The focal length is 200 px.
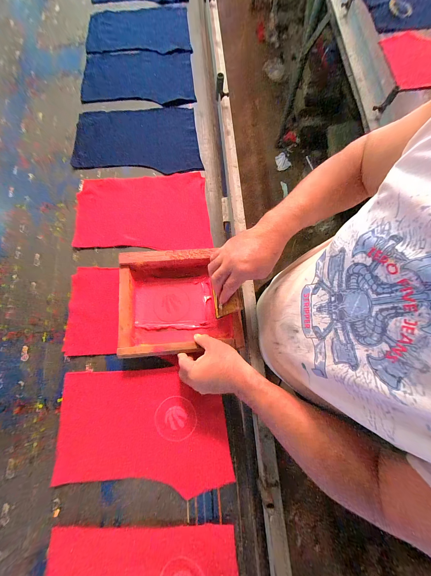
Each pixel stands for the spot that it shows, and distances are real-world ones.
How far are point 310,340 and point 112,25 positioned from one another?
122.5cm

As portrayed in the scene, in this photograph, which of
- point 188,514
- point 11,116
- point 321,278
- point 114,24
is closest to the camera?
point 321,278

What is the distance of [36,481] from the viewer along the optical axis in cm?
40.0

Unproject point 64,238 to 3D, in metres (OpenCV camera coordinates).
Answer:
(-0.390, -0.127, 0.515)

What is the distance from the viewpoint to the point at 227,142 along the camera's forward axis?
592 millimetres

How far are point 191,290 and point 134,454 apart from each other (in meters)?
0.362

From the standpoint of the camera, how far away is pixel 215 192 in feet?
1.811

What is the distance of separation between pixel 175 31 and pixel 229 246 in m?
1.013

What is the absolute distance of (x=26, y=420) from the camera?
42.6 cm

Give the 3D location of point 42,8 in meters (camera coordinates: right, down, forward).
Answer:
(-0.611, -0.984, 0.700)

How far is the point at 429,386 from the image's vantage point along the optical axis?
17.2 centimetres

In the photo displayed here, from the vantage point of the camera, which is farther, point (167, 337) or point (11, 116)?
point (11, 116)

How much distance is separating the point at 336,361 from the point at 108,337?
0.459m

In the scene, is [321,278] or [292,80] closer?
[321,278]

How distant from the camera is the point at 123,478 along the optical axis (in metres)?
0.404

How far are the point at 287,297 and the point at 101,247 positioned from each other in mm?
467

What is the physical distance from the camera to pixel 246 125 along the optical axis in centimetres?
168.9

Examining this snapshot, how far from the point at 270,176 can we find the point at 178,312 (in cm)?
170.6

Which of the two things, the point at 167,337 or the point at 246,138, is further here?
the point at 246,138

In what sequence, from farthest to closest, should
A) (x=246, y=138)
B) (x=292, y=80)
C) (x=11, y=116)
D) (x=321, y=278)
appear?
1. (x=246, y=138)
2. (x=292, y=80)
3. (x=11, y=116)
4. (x=321, y=278)

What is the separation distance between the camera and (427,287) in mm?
177

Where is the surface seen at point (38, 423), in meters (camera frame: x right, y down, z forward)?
(-0.378, 0.290, 0.425)

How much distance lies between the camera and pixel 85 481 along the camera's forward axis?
396 mm
